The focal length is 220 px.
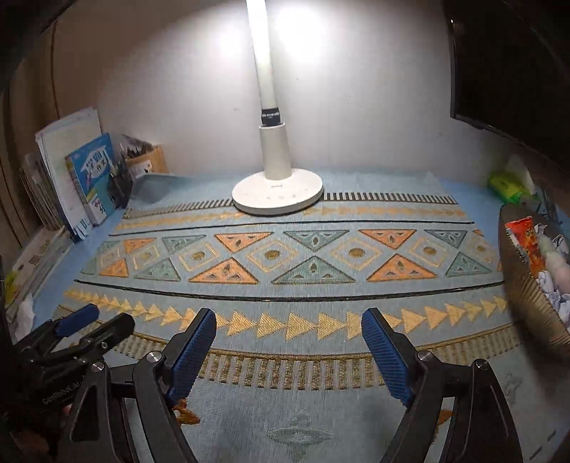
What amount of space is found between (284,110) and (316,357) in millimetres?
400

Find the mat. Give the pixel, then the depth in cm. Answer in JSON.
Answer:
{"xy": [285, 257], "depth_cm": 24.9}

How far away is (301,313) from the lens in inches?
7.57

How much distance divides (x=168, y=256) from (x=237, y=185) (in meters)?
0.176

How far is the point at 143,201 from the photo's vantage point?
0.402 metres

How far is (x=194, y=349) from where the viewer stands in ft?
0.271

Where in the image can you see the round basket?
(527, 295)

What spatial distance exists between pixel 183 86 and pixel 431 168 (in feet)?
1.826

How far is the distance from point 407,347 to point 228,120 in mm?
455

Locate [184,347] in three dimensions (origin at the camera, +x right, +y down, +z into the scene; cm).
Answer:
(-4.2, 3.9, 7.7)

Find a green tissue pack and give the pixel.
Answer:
(506,182)

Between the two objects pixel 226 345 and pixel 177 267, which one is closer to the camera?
pixel 226 345

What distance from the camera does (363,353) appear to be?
0.156m

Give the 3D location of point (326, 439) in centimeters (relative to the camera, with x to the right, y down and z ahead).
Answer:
(2.7, 12.7, 10.8)

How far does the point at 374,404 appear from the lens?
0.404ft

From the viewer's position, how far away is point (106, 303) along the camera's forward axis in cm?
21.4

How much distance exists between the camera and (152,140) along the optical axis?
1.287 feet

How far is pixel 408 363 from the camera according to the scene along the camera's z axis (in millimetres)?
67

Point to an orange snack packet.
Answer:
(524,243)

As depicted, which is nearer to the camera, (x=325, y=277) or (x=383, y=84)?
(x=325, y=277)

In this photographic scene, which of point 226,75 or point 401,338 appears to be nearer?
point 401,338
